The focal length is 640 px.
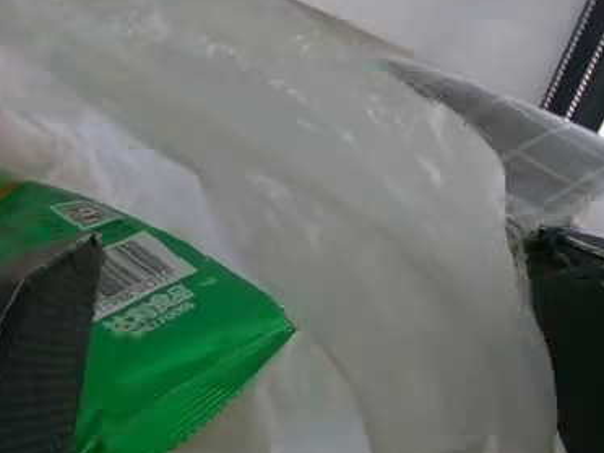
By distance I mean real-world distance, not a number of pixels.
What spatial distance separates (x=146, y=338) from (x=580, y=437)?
0.075 meters

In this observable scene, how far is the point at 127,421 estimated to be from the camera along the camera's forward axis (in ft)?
0.358

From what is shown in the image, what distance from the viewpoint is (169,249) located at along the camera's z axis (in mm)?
140

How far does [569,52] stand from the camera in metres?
0.642

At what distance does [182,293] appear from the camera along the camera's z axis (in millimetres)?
131

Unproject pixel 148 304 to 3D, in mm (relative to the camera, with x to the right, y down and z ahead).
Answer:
(-31, 16, 129)

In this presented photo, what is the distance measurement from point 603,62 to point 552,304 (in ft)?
1.994

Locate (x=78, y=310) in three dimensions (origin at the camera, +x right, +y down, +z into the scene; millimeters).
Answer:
(-33, 12, 92)

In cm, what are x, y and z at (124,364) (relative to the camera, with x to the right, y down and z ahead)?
(-3.2, 2.5, 11.5)

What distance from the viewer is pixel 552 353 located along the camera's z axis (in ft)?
0.316

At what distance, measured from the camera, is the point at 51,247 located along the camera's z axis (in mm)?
91

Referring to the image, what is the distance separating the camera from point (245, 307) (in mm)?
131

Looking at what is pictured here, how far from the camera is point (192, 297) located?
0.425 ft

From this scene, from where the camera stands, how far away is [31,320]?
73 millimetres
